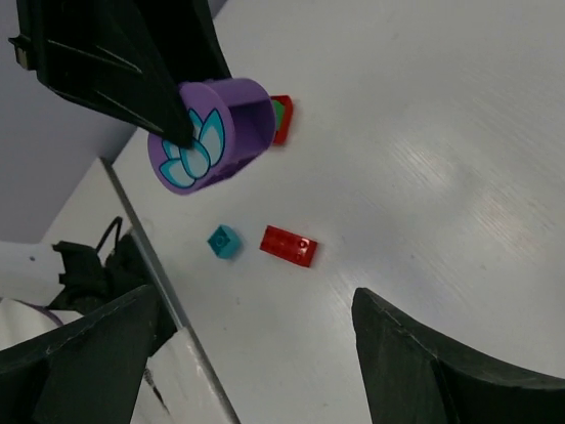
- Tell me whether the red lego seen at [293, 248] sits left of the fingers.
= no
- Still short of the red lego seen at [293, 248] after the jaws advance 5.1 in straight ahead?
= yes
